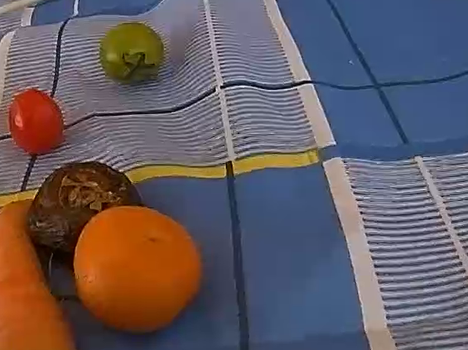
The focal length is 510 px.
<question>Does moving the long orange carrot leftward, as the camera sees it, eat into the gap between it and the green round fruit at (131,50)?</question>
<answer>no</answer>
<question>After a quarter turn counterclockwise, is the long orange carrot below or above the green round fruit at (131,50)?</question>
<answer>below</answer>
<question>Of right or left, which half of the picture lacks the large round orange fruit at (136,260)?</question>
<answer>right</answer>
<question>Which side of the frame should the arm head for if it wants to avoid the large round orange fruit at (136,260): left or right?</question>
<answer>right</answer>
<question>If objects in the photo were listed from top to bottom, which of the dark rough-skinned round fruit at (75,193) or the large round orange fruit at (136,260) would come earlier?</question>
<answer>the dark rough-skinned round fruit</answer>
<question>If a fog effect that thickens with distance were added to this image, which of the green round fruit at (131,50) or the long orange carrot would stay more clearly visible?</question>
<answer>the long orange carrot</answer>
